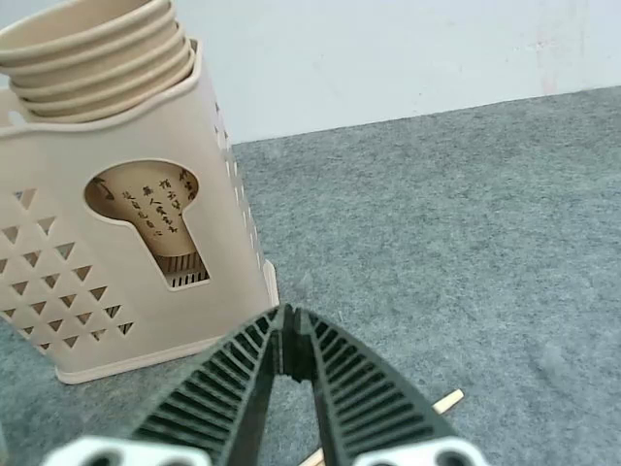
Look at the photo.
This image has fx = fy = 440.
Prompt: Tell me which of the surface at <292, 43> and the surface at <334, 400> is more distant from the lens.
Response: surface at <292, 43>

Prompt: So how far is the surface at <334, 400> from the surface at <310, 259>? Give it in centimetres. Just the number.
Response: 22.6

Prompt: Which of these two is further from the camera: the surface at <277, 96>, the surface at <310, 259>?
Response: surface at <277, 96>

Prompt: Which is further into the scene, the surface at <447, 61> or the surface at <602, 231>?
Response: surface at <447, 61>

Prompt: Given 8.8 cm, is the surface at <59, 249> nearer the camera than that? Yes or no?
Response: No.

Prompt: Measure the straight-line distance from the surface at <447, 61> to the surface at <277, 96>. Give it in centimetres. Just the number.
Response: 17.0

